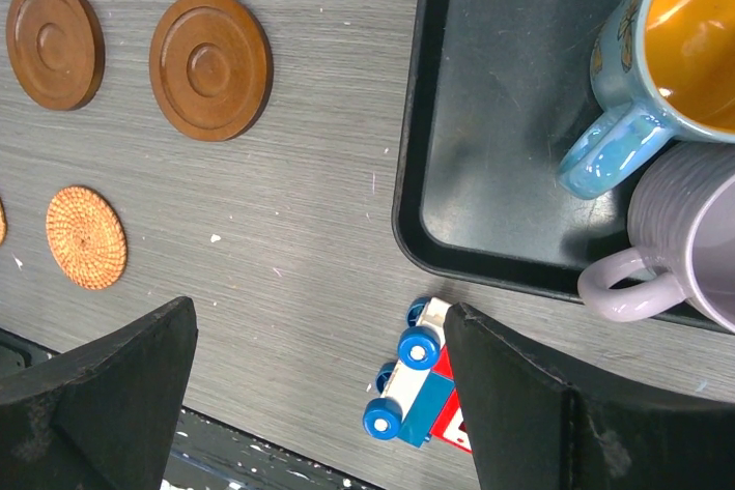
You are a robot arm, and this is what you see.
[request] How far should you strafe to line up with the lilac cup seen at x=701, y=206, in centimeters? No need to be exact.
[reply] 16 cm right
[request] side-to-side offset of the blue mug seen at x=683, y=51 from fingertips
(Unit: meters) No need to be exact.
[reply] 0.20 m right
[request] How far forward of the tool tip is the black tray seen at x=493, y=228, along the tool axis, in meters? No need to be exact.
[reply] 0.13 m
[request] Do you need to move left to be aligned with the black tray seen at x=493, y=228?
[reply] no
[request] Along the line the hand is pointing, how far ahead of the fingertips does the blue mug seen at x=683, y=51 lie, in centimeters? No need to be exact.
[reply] 16 cm
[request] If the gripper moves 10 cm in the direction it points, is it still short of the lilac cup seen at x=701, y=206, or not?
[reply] no
